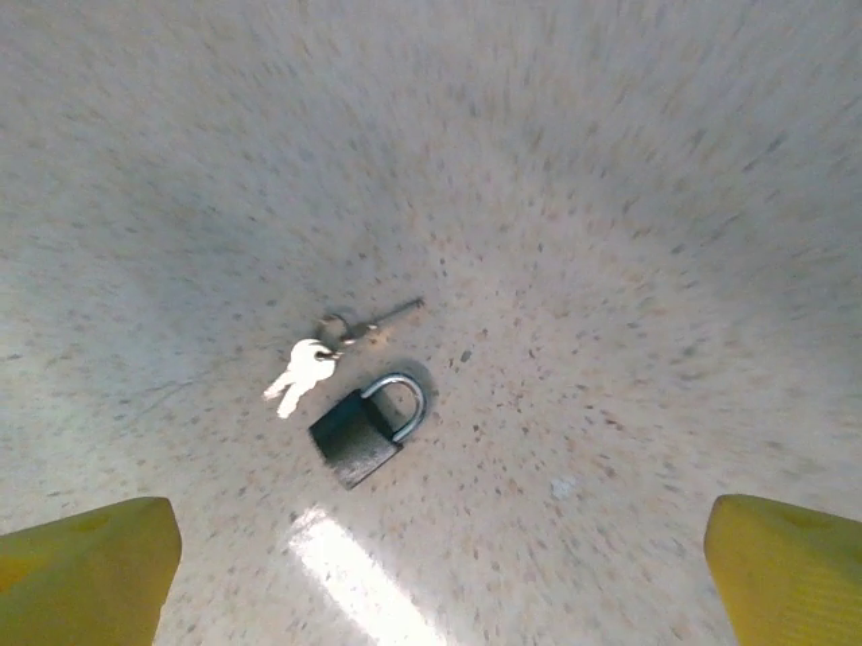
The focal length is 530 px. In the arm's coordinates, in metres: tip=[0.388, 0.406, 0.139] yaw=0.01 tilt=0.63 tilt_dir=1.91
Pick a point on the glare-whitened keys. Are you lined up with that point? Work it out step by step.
Glare-whitened keys: pixel (303, 369)
Spot straight below the gripper: (510, 453)
Offset right in the picture: about -0.089 m
Offset up in the picture: about 0.036 m
Picture right, in the arm's axes = (cos(yaw), sin(yaw)) = (cos(0.01), sin(0.01)) = (1.000, 0.010)
Picture up, in the arm's axes = (-sin(yaw), cos(yaw)) = (-0.010, 1.000)
Move = offset right * picture right + offset up * picture up = -0.089 * (1.000, 0.010) + 0.036 * (-0.010, 1.000) = (-0.089, 0.035) m
New position = tip + move = (0.388, 0.406) + (-0.089, 0.035) = (0.299, 0.441) m
Length of the move = sqrt((-0.089)^2 + 0.035^2) = 0.096 m
Lined up (within 0.02 m)? 0.096 >= 0.02, so no
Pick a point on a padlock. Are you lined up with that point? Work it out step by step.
Padlock: pixel (361, 434)
Spot straight below the gripper: (510, 453)
Offset right in the picture: about -0.059 m
Offset up in the picture: about 0.009 m
Picture right, in the arm's axes = (cos(yaw), sin(yaw)) = (cos(0.01), sin(0.01)) = (1.000, 0.010)
Picture up, in the arm's axes = (-sin(yaw), cos(yaw)) = (-0.010, 1.000)
Move = offset right * picture right + offset up * picture up = -0.059 * (1.000, 0.010) + 0.009 * (-0.010, 1.000) = (-0.059, 0.008) m
New position = tip + move = (0.388, 0.406) + (-0.059, 0.008) = (0.329, 0.414) m
Length of the move = sqrt((-0.059)^2 + 0.008^2) = 0.060 m
Lined up (within 0.02 m)? 0.060 >= 0.02, so no
